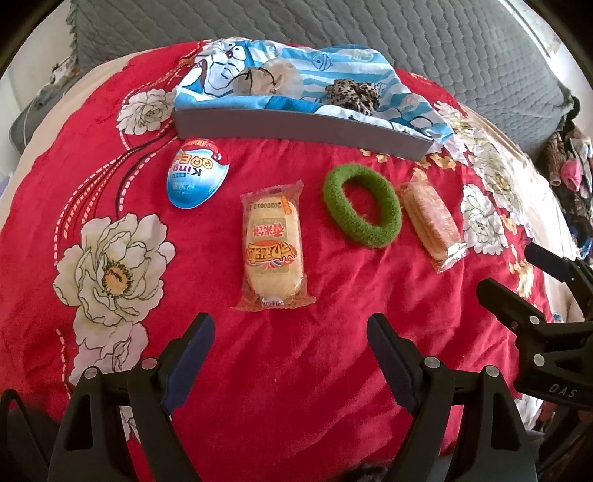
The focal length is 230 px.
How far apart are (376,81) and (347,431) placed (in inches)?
16.62

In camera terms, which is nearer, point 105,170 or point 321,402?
point 321,402

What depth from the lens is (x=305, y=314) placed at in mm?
141

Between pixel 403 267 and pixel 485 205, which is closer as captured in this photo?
pixel 403 267

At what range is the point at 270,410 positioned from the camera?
11.3cm

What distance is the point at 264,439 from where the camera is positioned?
10.4 centimetres

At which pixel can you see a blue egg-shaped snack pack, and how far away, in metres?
[198,174], 0.145 metres

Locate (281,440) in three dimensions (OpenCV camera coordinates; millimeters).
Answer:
(-7, 113, 104)

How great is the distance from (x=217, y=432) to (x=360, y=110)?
31.1 cm

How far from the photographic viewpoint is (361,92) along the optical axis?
0.208 metres

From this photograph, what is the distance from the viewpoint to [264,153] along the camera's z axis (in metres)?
0.193

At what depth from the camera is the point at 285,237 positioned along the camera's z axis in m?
0.143

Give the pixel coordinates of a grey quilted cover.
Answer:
(333, 26)

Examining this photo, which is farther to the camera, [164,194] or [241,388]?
[164,194]

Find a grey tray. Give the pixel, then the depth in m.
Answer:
[296, 125], 0.190 m

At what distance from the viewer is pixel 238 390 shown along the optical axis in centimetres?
11.6

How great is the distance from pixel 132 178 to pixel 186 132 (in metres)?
0.070

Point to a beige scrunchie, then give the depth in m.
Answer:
(268,79), 0.192 m

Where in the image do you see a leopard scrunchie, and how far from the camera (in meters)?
(353,94), 0.200 meters

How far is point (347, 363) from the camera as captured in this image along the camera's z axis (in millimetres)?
130

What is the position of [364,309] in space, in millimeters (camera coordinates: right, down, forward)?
(49, 38, 147)

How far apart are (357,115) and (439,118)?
4.12 inches

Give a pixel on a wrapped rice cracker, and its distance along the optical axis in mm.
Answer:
(272, 246), 140 mm
